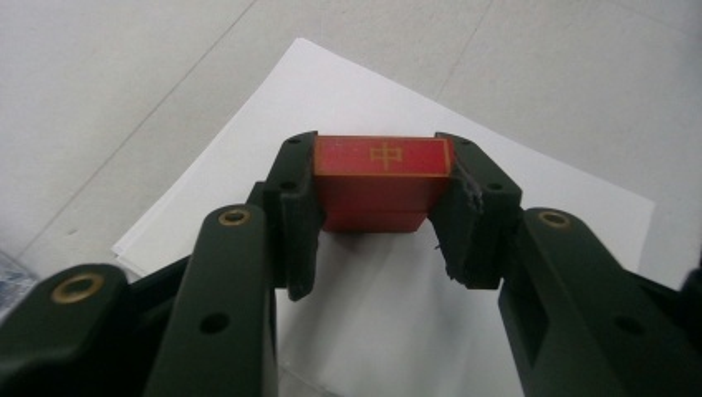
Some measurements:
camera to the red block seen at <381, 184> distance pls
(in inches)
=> Estimated at 3.7 in.
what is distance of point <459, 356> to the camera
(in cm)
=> I'd estimate 10.8 cm.
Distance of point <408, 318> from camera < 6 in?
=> Yes.
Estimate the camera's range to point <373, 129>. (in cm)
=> Depth: 13.6 cm.
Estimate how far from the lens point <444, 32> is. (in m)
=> About 0.157 m from the camera.
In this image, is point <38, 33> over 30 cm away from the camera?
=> No.
